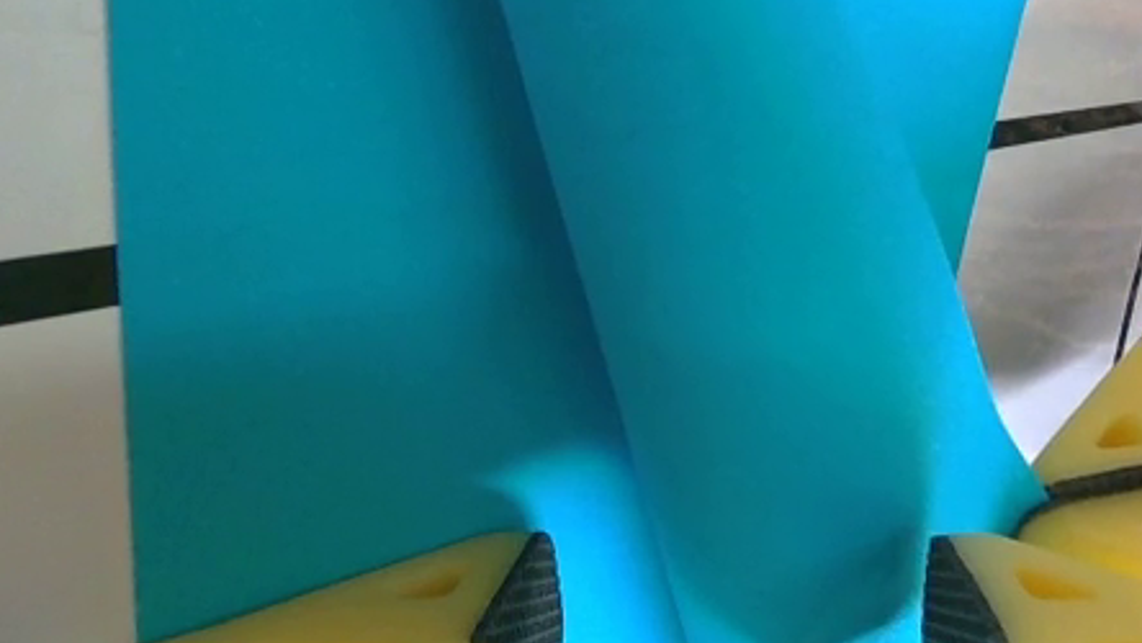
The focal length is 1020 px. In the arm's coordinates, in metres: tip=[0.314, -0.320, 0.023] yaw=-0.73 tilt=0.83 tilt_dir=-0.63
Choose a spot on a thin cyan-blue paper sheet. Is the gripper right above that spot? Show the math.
Thin cyan-blue paper sheet: pixel (366, 358)
Going straight down, the gripper lands at: (741, 579)
Gap right in the picture ~ -0.024 m
Gap up in the picture ~ 0.028 m
Picture right, in the arm's axes = (cos(yaw), sin(yaw)) = (cos(-0.73), sin(-0.73)) = (0.745, -0.667)
Picture up, in the arm's axes = (-sin(yaw), cos(yaw)) = (0.667, 0.745)
Move = gap right * picture right + gap up * picture up = -0.024 * (0.745, -0.667) + 0.028 * (0.667, 0.745) = (0.001, 0.037) m
Target = tip + move = (0.314, -0.320) + (0.001, 0.037) = (0.315, -0.283) m
Distance to move = sqrt(0.001**2 + 0.037**2) = 0.037 m
Lined up (within 0.02 m)? 0.037 >= 0.02, so no
